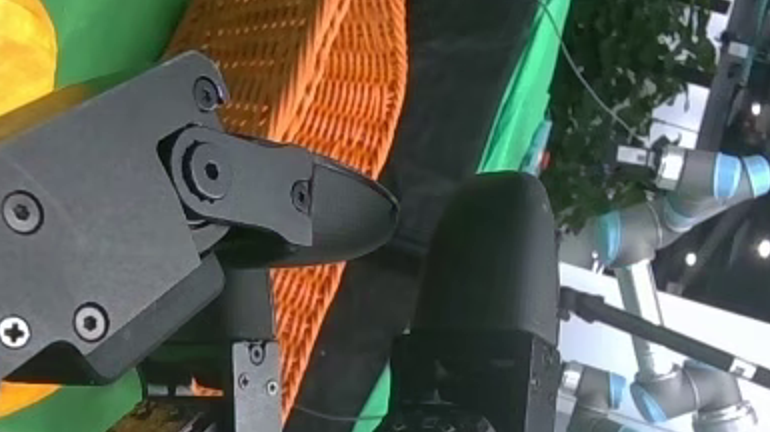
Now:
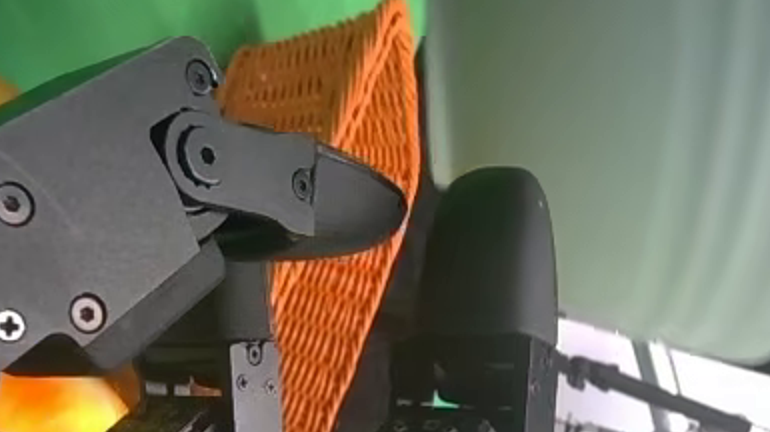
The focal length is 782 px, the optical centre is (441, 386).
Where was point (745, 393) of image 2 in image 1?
[728, 329]
